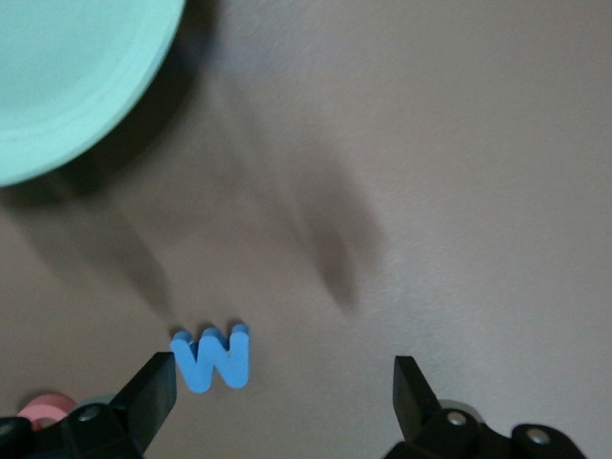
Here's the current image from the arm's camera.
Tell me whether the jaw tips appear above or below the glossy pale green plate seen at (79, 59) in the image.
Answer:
below
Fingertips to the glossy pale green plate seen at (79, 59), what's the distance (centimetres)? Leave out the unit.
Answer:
15.7
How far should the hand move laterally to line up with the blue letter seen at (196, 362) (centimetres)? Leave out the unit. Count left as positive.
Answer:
+4.6
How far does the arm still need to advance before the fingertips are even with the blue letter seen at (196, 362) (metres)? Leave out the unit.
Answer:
0.021
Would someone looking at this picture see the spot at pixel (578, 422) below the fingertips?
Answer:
yes
